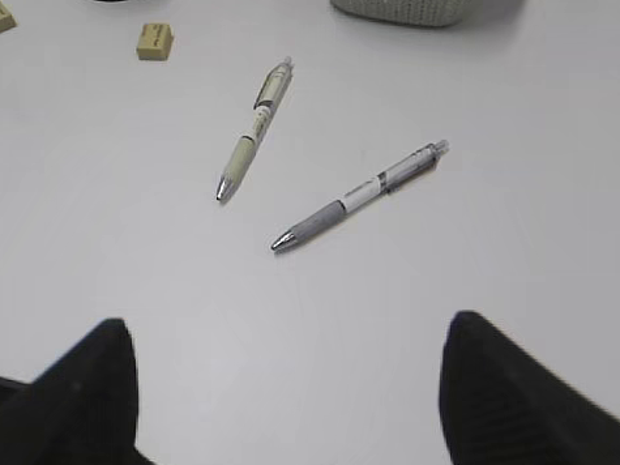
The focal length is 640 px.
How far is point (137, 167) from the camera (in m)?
0.44
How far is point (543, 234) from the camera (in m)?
0.39
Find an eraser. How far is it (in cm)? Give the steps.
Location: (157, 35)
Opposite edges: (139, 41), (172, 41)
Span in pixels = 172 − 139 = 33 px
Actual span ≈ 2.6 cm
Distance from the camera = focal length × actual span ÷ span in pixels = 640 × 2.6 ÷ 33 = 50.4 cm
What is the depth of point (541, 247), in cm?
38.8
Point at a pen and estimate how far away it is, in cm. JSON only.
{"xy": [427, 157], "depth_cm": 42.4}
